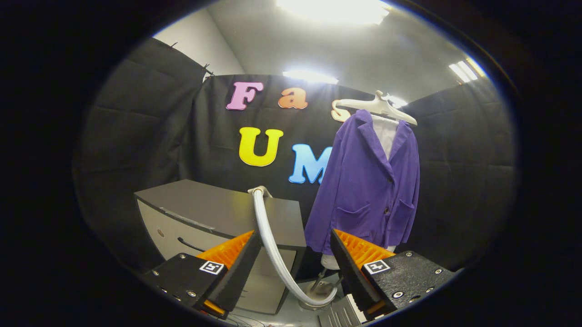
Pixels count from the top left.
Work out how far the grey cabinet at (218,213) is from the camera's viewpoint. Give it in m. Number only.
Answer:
0.349
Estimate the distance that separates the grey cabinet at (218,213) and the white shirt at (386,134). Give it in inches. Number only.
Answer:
24.9
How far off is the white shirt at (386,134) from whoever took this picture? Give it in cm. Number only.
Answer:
47.1
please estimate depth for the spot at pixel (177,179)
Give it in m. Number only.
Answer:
0.819
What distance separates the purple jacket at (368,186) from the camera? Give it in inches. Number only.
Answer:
18.0
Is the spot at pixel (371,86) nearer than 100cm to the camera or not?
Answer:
no
